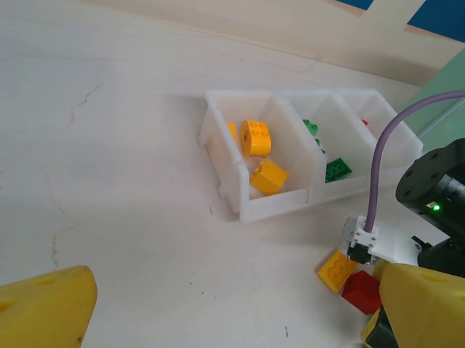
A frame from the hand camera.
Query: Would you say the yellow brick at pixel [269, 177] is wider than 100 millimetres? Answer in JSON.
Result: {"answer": false}
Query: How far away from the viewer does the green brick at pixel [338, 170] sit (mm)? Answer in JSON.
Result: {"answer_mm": 457}
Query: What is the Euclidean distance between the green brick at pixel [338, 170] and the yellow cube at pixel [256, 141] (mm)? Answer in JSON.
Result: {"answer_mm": 148}
